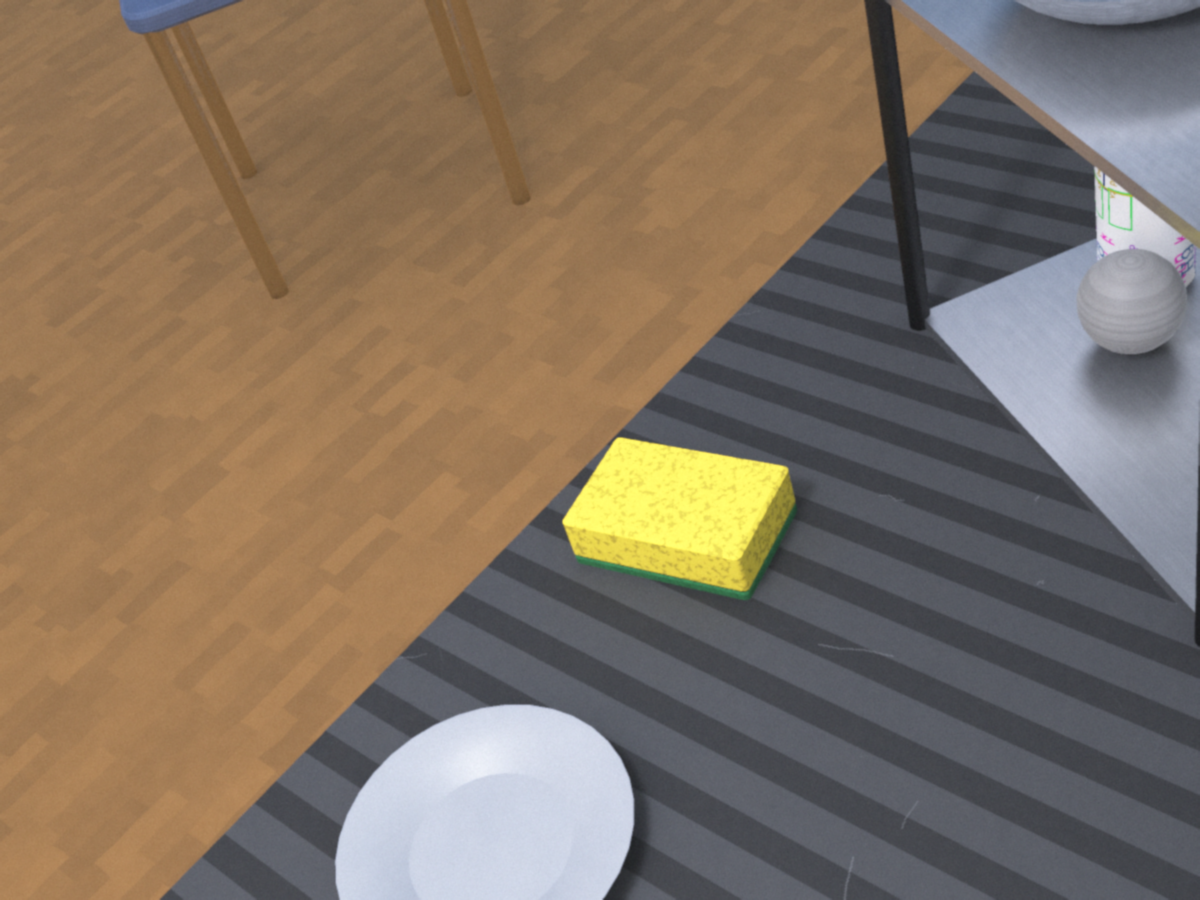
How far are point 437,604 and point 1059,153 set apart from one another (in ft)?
3.022

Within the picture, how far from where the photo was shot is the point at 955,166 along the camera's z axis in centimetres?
102.5

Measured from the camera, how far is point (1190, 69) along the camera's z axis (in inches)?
25.48

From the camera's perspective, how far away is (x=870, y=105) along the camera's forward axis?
7.294 ft

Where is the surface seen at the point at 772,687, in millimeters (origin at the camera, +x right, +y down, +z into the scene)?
(84, 116, 748)

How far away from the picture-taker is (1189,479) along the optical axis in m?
0.769

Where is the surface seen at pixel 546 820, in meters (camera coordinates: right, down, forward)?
(-0.025, 0.174, 0.719)

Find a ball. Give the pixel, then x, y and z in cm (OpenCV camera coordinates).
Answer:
(1131, 301), at (27.9, -7.8, 80.6)

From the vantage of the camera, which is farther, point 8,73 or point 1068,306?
point 8,73

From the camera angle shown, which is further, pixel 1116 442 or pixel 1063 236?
pixel 1063 236

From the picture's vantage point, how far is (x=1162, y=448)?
2.587 ft

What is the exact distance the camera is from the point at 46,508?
2.003m

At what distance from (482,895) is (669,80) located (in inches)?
74.64

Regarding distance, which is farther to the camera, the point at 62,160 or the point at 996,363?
the point at 62,160

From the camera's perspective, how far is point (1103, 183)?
32.79 inches

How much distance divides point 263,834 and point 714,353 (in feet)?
1.281

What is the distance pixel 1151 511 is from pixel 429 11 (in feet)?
6.278

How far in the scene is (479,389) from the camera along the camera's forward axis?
1.963 m
